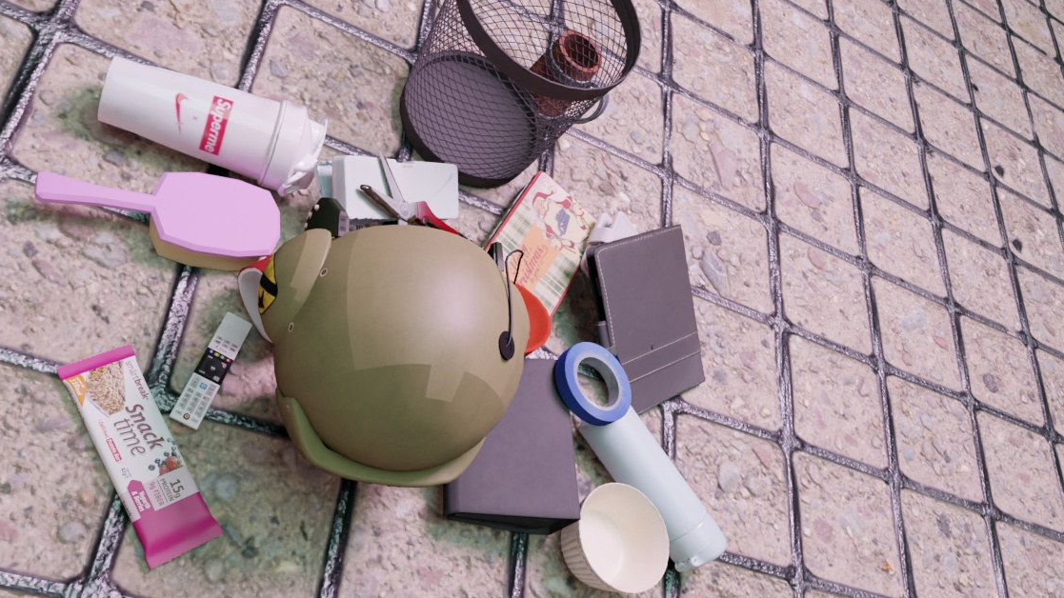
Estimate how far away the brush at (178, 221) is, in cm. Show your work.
Opposite edges: (34, 192), (280, 233)
Actual span across the line of sight: about 24.5 cm
Span in pixels = sqrt((280 - 34)^2 + (233 - 192)^2) = 249 px
Focal length: about 870 px
Distance = focal length * actual span / span in pixels = 870 * 24.5 / 249 = 85.6 cm
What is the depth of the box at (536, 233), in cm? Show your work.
Opposite edges: (580, 203), (515, 280)
Actual span across the line of sight: about 12.2 cm
Span in pixels = sqrt((580 - 515)^2 + (280 - 203)^2) = 101 px
Distance = focal length * actual span / span in pixels = 870 * 12.2 / 101 = 105.1 cm
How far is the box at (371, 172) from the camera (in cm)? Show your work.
Opposite edges: (319, 189), (457, 189)
Actual span across the line of sight: about 15.2 cm
Span in pixels = 457 - 319 = 138 px
Distance = focal length * actual span / span in pixels = 870 * 15.2 / 138 = 95.8 cm
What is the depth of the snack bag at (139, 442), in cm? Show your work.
Opposite edges: (91, 357), (188, 552)
Actual span across the line of sight: about 19.3 cm
Span in pixels = sqrt((188 - 91)^2 + (552 - 357)^2) = 218 px
Distance = focal length * actual span / span in pixels = 870 * 19.3 / 218 = 77.0 cm
